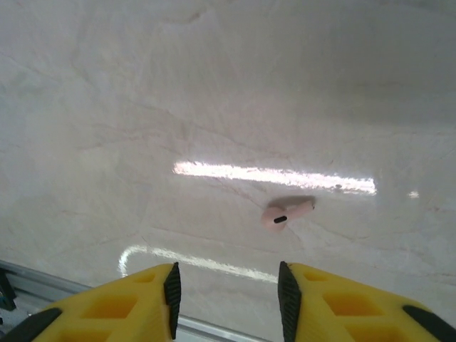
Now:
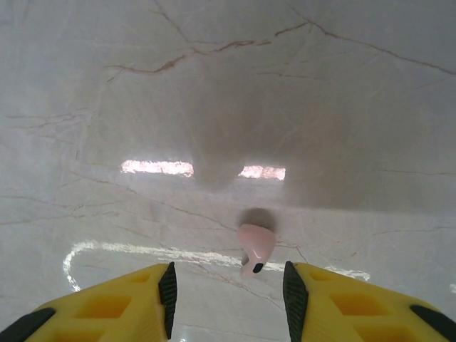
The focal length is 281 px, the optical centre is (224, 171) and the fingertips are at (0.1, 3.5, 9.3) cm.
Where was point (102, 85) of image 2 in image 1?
[154, 34]
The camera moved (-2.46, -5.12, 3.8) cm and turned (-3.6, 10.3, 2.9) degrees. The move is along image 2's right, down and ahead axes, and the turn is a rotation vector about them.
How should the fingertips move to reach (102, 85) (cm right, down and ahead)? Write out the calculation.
Match in image 1: (154, 34)
Lens distortion: small
Without the rotation = (154, 34) rotated by (3.6, -10.3, -2.9) degrees = (85, 6)
Shift in y = 6 - 85 = -79 px
Pixels from centre = 6 - 171 = -165 px
Depth = (focal length · move down - pixels from centre · move ahead) / shift = (281 · (-5.12) - (-165) · 3.8) / (-79) = (-1438.72 - (-627)) / (-79) = -811.72 / (-79) = 10.3 cm
Right of the camera = (x - centre x) · depth / focal length = (102 - 224) · 10.3 / 281 = -4.5 cm
Down from the camera = (y - centre y) · depth / focal length = (85 - 171) · 10.3 / 281 = -3.2 cm
Offset = (right, down, depth) - fingertips = (-4.5, -3.2, 10.3) - (0.1, 3.5, 9.3) = (-4.6, -6.7, 1.0) cm
Between the fingers? no
